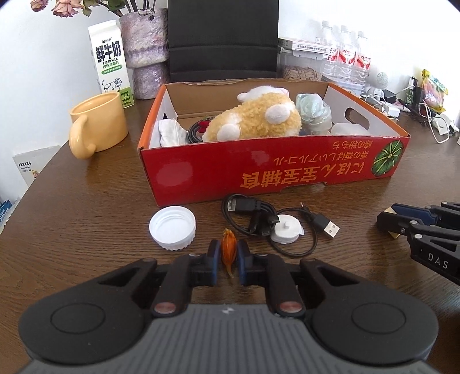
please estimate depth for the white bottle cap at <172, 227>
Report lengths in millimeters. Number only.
179
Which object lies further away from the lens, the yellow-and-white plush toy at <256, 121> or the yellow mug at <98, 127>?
yellow mug
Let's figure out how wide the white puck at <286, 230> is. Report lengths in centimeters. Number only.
2.5
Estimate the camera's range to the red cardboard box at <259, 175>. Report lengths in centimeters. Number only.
20.8
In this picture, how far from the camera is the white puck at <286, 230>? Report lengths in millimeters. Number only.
183
